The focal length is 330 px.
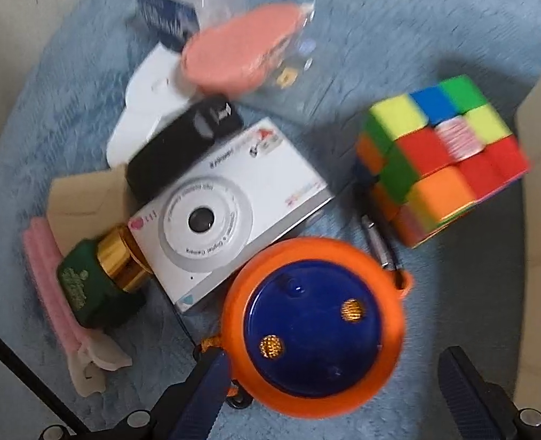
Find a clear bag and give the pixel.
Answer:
[300,81]

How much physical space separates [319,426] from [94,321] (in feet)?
0.400

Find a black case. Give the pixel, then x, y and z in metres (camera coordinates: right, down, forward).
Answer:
(184,143), at (-0.039, -0.034, 0.141)

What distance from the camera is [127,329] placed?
16.1cm

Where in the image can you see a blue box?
(165,15)

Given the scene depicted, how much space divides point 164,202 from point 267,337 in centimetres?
8.2

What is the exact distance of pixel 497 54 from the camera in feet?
0.622

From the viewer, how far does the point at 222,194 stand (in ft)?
0.501

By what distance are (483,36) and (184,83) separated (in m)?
0.229

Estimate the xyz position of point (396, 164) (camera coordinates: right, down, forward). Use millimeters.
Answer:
(50, -24, 125)

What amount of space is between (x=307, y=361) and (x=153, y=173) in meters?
0.110

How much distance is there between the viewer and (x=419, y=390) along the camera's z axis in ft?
0.447

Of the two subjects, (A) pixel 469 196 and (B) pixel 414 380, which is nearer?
(A) pixel 469 196

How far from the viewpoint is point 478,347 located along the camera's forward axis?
13.8 centimetres

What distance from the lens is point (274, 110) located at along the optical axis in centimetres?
18.6

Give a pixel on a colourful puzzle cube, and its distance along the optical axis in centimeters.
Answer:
(440, 165), 11.2 centimeters

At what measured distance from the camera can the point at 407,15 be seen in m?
0.204

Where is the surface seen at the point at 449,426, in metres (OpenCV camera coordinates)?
(0.091, 0.108, 0.128)

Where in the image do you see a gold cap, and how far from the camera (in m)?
(123, 259), 0.143 m

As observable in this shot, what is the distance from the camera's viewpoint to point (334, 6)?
0.211 metres

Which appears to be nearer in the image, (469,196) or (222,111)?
(469,196)
